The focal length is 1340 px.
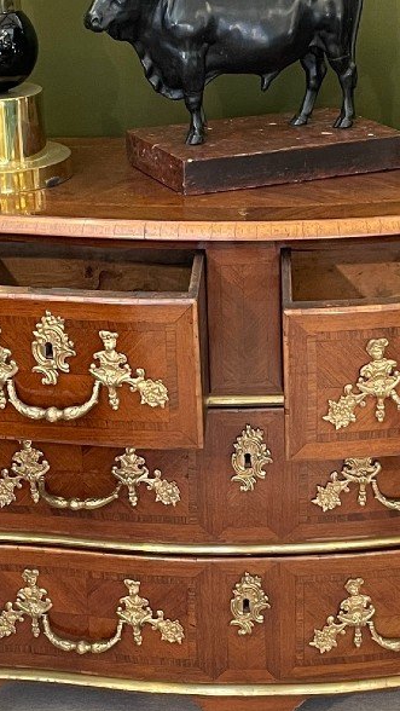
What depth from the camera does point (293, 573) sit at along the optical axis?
5.52ft

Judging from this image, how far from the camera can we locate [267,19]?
166 cm

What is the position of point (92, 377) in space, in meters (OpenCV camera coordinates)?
(-0.12, 0.02, 1.51)

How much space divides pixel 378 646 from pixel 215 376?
16.7 inches

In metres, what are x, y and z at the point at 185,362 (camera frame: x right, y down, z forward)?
(-0.02, 0.01, 1.47)

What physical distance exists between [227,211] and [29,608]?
586 mm

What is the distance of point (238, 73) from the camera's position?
1725 mm

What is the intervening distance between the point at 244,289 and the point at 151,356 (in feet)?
0.52

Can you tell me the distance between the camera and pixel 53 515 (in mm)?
1700

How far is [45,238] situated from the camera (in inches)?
62.6

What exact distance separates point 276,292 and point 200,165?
0.60 ft

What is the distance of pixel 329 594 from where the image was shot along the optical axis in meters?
1.70

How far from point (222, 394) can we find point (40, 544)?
1.04 feet

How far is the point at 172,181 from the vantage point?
1633mm

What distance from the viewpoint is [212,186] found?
162 cm

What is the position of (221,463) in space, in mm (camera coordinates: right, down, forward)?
(27, 132, 1640)

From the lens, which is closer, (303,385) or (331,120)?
(303,385)

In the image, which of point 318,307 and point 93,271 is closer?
point 318,307

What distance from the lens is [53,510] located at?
5.58 ft

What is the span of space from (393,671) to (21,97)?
88 centimetres
